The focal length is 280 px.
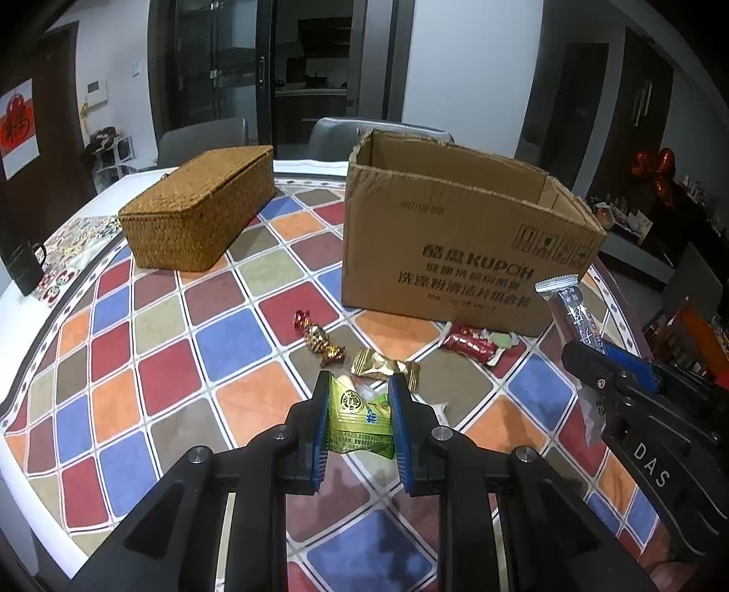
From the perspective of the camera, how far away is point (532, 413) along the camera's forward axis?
0.705 feet

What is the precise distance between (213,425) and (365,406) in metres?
0.162

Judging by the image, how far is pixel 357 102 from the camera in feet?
4.048

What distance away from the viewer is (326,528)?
0.149 m

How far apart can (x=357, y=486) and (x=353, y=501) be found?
0.012 m

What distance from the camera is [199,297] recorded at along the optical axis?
286 mm

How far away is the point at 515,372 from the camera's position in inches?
9.66

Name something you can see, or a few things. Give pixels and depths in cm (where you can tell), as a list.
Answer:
- chequered coloured cloth (174, 378): 21.5 cm
- gold packet (385, 370)
- green snack packet (360, 421): 9.8 cm
- red packet (469, 344): 24.8 cm
- red-gold candy (319, 338): 23.9 cm
- woven lidded basket (200, 214): 27.4 cm

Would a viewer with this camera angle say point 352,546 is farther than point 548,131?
No

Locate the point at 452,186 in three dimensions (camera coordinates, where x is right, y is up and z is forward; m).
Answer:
(0.063, 0.085, 0.173)

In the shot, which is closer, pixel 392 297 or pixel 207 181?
pixel 392 297

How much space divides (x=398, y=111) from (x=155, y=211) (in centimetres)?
122.2

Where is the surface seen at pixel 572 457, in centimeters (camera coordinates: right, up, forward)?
(19.8, -13.9, 18.0)

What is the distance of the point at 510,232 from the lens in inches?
7.40

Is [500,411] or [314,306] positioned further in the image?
[314,306]

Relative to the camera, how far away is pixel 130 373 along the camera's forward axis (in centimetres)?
20.9

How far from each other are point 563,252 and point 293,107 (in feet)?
11.409

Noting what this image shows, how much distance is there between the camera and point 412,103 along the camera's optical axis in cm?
102.1
